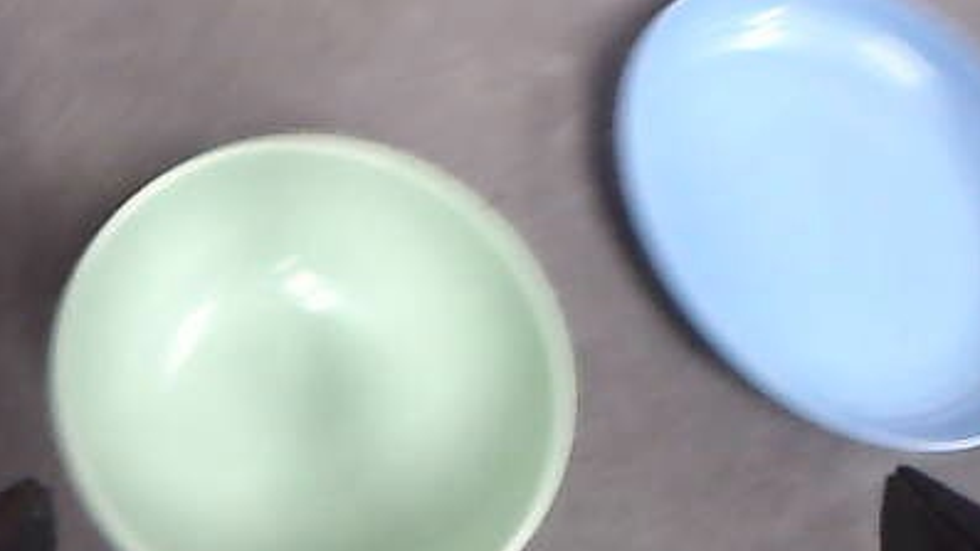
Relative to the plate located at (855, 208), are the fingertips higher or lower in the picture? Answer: lower
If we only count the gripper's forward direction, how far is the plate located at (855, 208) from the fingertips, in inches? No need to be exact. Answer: 12 inches
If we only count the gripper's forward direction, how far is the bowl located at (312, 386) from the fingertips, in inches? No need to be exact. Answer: 8 inches
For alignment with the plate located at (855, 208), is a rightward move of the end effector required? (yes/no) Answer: yes
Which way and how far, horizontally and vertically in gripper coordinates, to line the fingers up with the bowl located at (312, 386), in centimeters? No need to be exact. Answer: left by 5 centimeters, down by 9 centimeters
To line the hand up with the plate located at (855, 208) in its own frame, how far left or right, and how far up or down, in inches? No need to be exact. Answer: right by 6 inches, down by 3 inches
